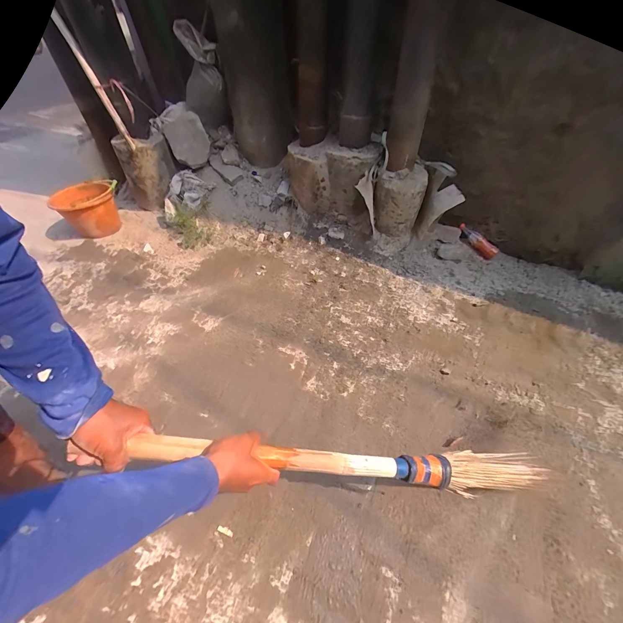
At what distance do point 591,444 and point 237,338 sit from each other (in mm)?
1127

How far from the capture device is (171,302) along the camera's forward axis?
1181 mm

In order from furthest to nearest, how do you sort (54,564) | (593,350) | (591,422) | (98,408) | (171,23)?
(171,23)
(593,350)
(591,422)
(98,408)
(54,564)

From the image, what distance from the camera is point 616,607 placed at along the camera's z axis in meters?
0.613

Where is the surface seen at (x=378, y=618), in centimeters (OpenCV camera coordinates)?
(14.2, 64.9, 61.7)

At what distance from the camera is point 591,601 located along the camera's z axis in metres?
0.621

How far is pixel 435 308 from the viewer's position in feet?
3.901

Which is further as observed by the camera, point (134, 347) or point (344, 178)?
point (344, 178)

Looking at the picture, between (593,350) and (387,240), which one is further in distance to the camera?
(387,240)

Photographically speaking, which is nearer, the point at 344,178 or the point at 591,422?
the point at 591,422

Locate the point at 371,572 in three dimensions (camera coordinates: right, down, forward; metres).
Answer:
(0.136, 0.593, 0.663)

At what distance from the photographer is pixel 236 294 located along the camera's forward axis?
121.9 centimetres

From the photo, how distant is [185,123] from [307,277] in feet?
3.196

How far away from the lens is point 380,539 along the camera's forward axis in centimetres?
69.4

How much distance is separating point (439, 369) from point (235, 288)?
2.804 ft

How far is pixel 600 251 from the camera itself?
1.193 metres

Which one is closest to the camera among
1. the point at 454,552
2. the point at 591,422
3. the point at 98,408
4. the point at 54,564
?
the point at 54,564

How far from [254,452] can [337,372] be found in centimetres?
56.8

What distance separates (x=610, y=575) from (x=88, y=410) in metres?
1.082

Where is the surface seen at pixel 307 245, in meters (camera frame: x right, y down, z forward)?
(-0.020, -0.326, 1.434)

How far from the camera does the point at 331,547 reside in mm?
694

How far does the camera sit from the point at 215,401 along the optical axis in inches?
36.12

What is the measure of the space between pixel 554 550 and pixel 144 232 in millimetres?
1912
